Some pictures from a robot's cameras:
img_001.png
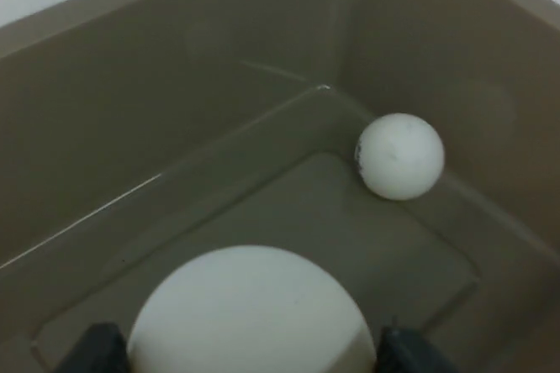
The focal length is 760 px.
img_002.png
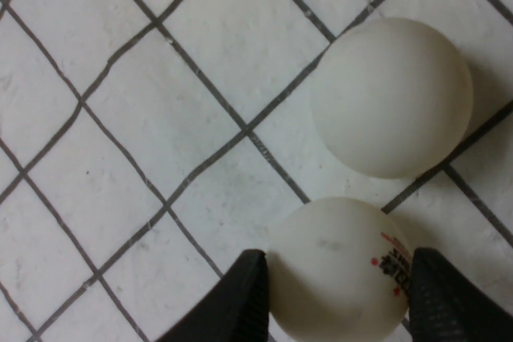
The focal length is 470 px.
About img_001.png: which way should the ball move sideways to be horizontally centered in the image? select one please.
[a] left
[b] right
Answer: a
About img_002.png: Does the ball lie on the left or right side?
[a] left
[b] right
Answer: b
